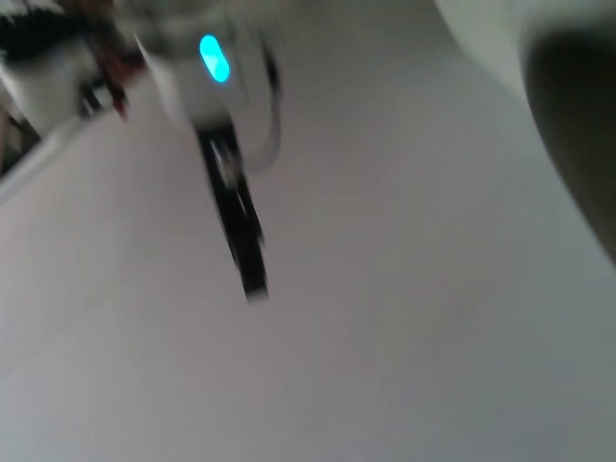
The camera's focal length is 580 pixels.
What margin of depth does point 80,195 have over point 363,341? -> Roughly 20.4 cm.
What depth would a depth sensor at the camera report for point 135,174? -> Roughly 76.5 cm.
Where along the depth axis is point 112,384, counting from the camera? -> Roughly 68.5 cm.
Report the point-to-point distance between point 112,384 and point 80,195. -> Roughly 26.1 cm.
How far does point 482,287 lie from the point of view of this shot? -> Roughly 55.7 cm.
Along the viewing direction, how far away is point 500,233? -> Roughly 56.5 cm.
